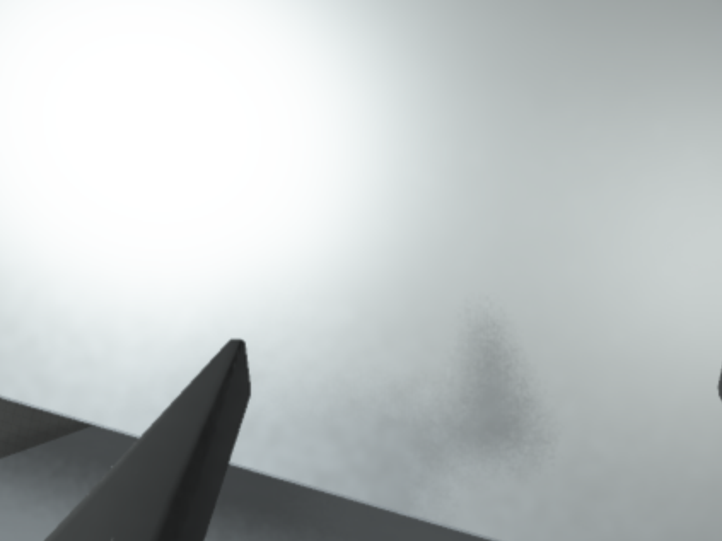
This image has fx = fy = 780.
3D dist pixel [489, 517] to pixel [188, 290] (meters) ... 0.181
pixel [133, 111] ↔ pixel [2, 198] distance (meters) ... 0.085
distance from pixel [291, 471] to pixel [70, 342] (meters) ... 0.131
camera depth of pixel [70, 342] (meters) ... 0.408
